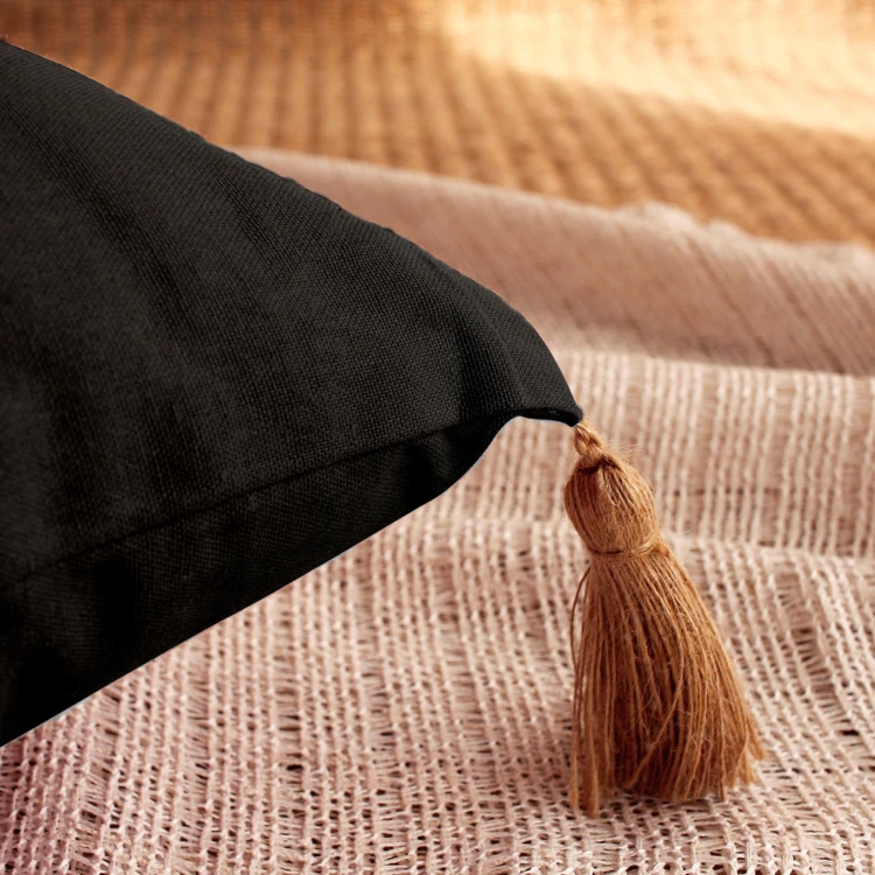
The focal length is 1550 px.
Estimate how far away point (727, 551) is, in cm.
44.5
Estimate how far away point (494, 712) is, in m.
0.408
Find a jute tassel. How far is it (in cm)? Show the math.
Position in the image: (645, 652)
Opposite edges: (586, 425), (680, 799)
Span in the image = sqrt((680 - 586)^2 + (799 - 425)^2) = 386 px
Physical span ≈ 9.0 cm
Distance = focal length * physical span / span in the image = 1550 * 9.0 / 386 = 36.1 cm
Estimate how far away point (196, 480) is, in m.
0.302
